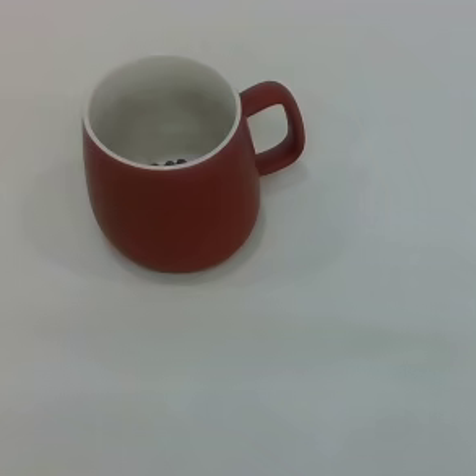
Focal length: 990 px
Would a ruler show the red cup as wider than 50 millimeters?
Answer: yes
Distance, the handle located at (265, 95) to the red cup located at (195, 205) (millimetres)?
Answer: 97 millimeters
What's the camera's distance to the handle located at (265, 95) (millimetres)?
Answer: 563 millimeters
